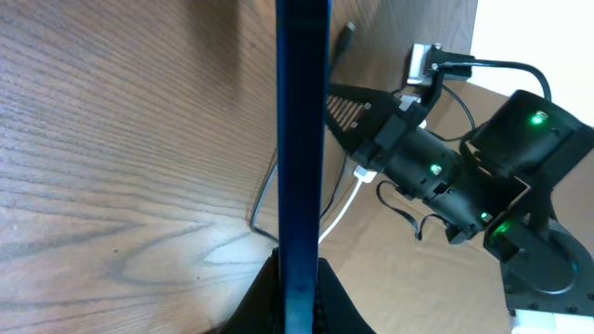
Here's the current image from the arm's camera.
Question: Please tell me the depth of the spot at (x=516, y=57) as seen from the camera. Roughly is fine.
Answer: about 70 cm

Question: Please tell me the depth of the spot at (x=550, y=184) as seen from the camera. Roughly is fine.
Answer: about 22 cm

Question: Please tell me the depth of the spot at (x=469, y=16) as seen from the camera. Roughly is fine.
Answer: about 60 cm

Question: Please tell me the depth of the spot at (x=78, y=239) as seen from the camera. Roughly is fine.
Answer: about 20 cm

Question: Please tell me the depth of the spot at (x=358, y=20) as seen from the camera. Roughly is fine.
Answer: about 31 cm

Question: Please tell me the depth of the spot at (x=84, y=131) as seen from the camera. Roughly is fine.
Answer: about 17 cm

Question: Please estimate how far the spot at (x=469, y=16) lies from the spot at (x=266, y=250). Roughly is fine.
Answer: about 60 cm

Question: the spot at (x=266, y=250) further than 20 cm from cam
Answer: yes

